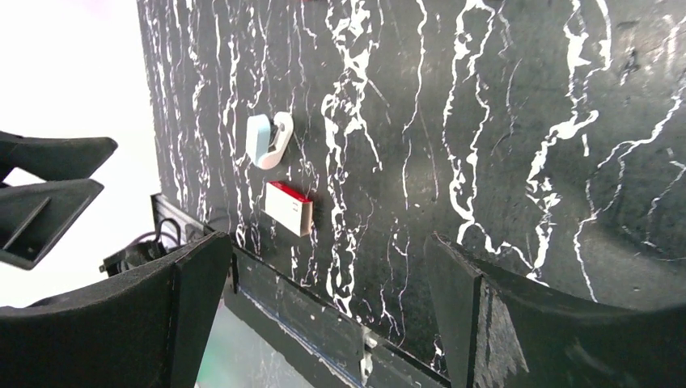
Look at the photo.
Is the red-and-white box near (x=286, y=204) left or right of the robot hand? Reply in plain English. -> Left!
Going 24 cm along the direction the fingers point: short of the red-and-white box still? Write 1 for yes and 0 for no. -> 0
